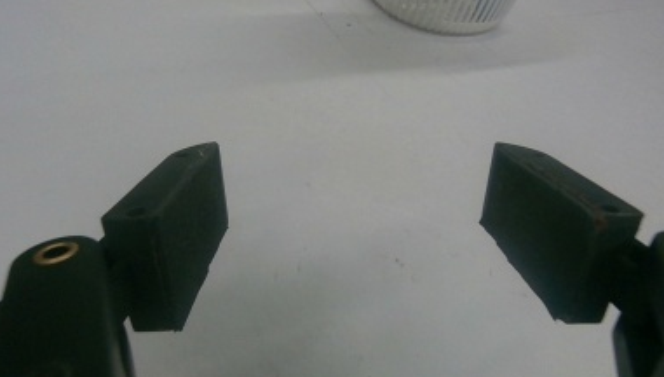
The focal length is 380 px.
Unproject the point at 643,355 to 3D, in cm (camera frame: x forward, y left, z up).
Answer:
(6.4, -5.4, -2.9)

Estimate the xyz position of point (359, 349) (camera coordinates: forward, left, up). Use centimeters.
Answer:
(13.1, -1.0, -5.6)

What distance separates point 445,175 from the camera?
197 millimetres

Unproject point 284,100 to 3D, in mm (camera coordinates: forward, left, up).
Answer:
(212, 26, 49)

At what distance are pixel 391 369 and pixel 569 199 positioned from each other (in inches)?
3.28

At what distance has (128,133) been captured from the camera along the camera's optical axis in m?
0.17

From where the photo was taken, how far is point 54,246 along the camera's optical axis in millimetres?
71

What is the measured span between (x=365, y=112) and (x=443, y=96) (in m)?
0.06

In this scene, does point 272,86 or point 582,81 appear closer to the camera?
point 272,86

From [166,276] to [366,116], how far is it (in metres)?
0.16

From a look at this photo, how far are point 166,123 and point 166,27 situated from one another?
0.300 feet

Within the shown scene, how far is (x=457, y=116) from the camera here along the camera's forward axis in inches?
9.21

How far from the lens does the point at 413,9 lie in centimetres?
28.8

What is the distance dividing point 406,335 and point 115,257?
0.10 m

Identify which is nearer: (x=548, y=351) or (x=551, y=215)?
(x=551, y=215)

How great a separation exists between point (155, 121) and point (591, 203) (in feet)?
0.58

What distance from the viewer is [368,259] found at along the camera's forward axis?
0.15 meters

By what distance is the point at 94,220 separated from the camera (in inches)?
5.56

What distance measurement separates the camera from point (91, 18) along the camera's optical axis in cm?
22.9

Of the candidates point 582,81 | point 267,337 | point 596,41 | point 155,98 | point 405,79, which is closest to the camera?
point 267,337

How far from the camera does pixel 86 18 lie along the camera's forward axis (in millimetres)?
228

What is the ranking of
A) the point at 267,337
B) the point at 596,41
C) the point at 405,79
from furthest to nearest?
the point at 596,41, the point at 405,79, the point at 267,337

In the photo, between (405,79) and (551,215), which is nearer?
(551,215)
